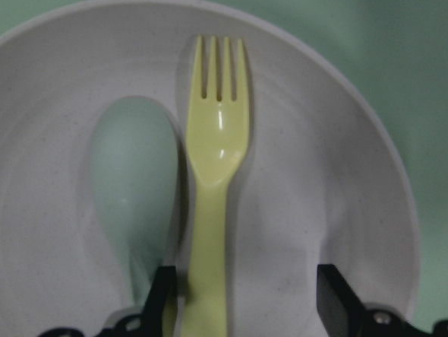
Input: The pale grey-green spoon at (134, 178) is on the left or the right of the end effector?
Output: With respect to the fingers, the pale grey-green spoon at (134, 178) is located on the left.
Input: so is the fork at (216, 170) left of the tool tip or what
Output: Yes.
